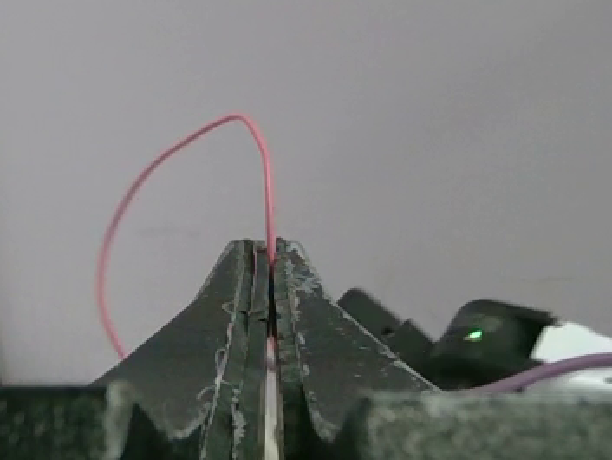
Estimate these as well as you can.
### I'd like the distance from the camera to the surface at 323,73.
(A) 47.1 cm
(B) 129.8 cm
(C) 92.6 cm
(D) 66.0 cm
D

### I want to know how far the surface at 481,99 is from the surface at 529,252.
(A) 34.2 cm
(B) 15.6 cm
B

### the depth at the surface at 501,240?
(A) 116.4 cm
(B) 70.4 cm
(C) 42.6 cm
B

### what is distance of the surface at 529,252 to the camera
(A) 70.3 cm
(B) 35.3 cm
A

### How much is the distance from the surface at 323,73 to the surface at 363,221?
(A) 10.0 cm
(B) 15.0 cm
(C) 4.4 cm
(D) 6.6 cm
B

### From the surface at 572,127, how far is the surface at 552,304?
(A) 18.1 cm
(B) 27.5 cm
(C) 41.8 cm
A

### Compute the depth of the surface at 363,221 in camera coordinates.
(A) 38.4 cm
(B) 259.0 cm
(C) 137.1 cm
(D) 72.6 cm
D

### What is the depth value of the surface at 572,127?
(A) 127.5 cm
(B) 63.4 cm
B

